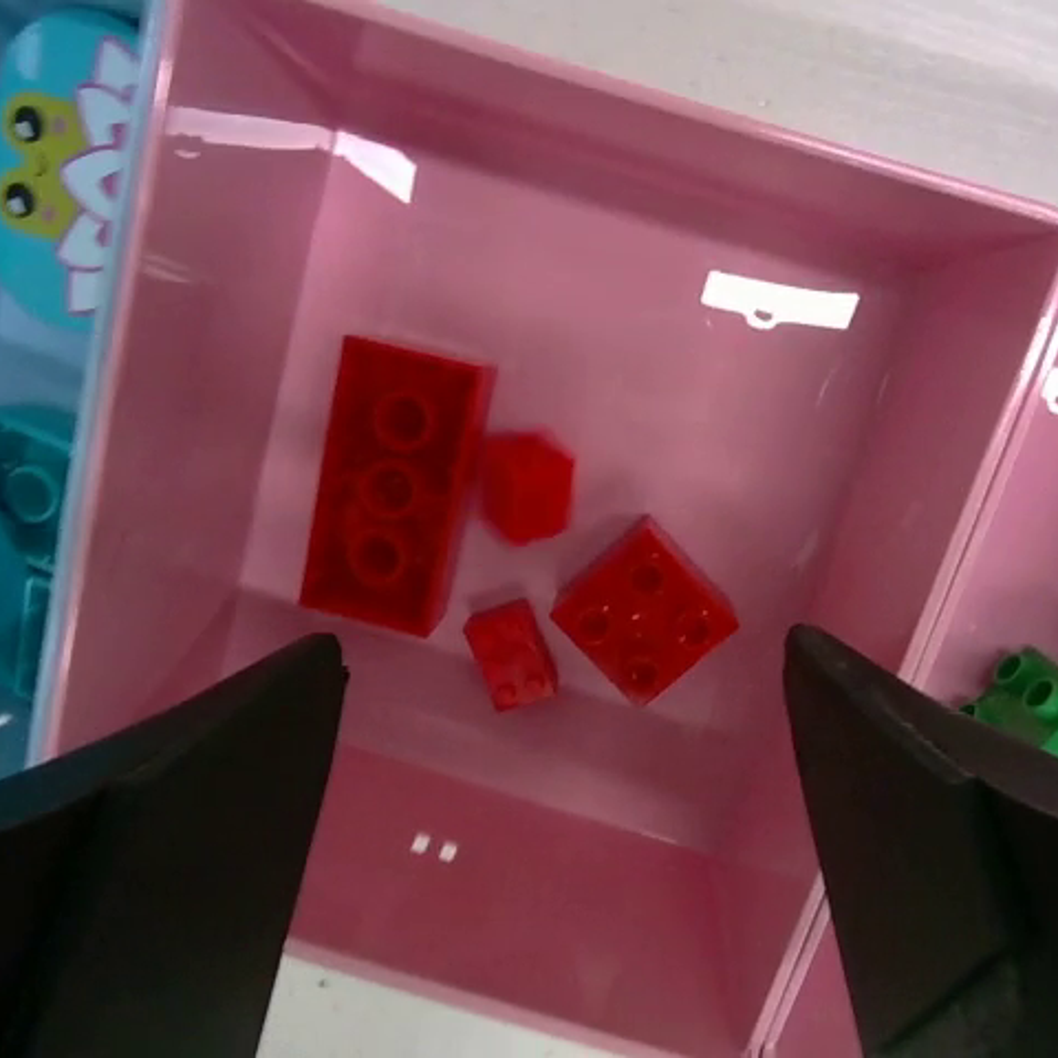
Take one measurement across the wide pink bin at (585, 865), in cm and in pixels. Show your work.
Actual size ≈ 16.2 cm
Opposite edges: (366, 970), (632, 91)
Size in the image = sqrt((632 - 366)^2 + (970 - 91)^2) = 918 px
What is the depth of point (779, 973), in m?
0.164
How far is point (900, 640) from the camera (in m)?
0.155
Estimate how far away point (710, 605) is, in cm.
20.0
